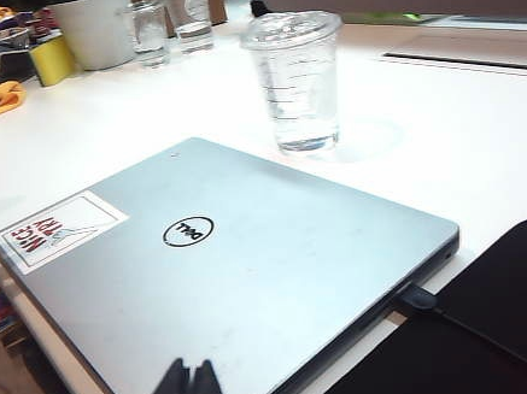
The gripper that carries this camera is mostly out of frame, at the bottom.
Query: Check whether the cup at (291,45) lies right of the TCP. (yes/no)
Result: yes
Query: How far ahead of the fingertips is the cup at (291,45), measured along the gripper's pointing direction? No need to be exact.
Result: Approximately 398 mm.
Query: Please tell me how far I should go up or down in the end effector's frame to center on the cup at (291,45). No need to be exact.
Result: Down: 74 mm.
